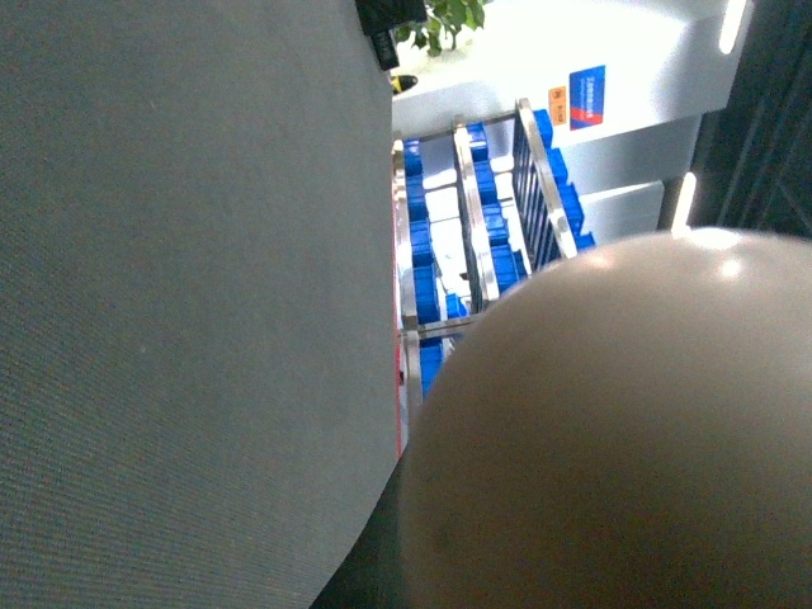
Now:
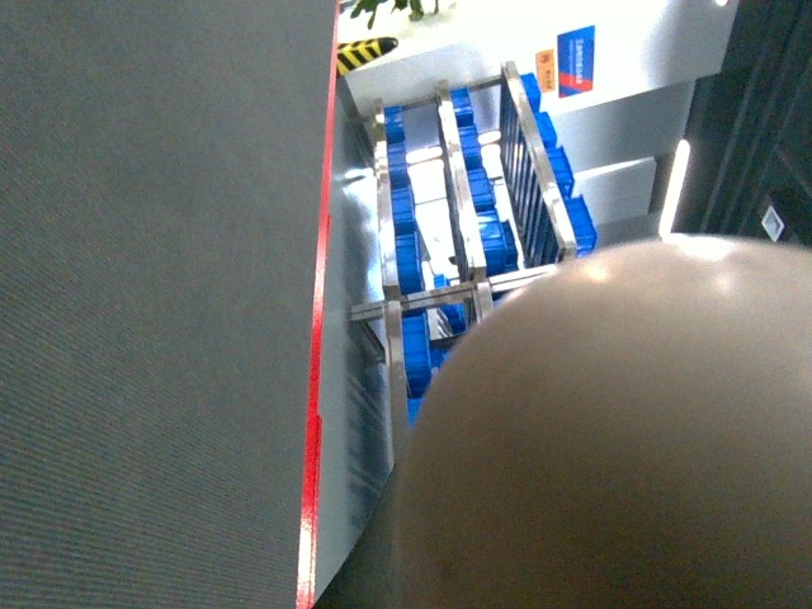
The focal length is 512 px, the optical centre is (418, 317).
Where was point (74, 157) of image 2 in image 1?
[297, 415]
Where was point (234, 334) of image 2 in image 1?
[355, 477]
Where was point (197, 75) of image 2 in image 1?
[329, 300]
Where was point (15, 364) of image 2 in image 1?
[293, 552]
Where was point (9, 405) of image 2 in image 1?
[293, 574]
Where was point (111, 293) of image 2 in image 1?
[314, 489]
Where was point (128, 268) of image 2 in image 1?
[318, 468]
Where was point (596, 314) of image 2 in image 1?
on the gripper
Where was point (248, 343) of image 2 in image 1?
[361, 479]
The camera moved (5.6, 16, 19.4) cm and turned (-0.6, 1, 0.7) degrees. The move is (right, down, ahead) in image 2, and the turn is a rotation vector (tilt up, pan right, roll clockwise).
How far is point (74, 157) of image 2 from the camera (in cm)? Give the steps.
Same point in image 1: (297, 415)
Lens distortion: small
With the camera's turn undone = (297, 415) rotated by (0.6, -1, -0.7) degrees = (289, 411)
Parallax in y = 411 - 157 = 254 px
Pixels from centre = 411 - 317 = 94 px
Depth = (focal length · move down - pixels from centre · move ahead) / parallax = (512 · 16 - 94 · 19.4) / 254 = (8192 - 1823.6) / 254 = 6368.4 / 254 = 25.1 cm
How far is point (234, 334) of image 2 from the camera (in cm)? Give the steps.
Same point in image 1: (355, 477)
Lens distortion: small
With the camera's turn undone = (355, 477) rotated by (0.6, -1, -0.7) degrees = (348, 472)
Parallax in y = 472 - 334 = 138 px
Pixels from centre = 472 - 317 = 155 px
Depth = (focal length · move down - pixels from centre · move ahead) / parallax = (512 · 16 - 155 · 19.4) / 138 = (8192 - 3007) / 138 = 5185 / 138 = 37.6 cm
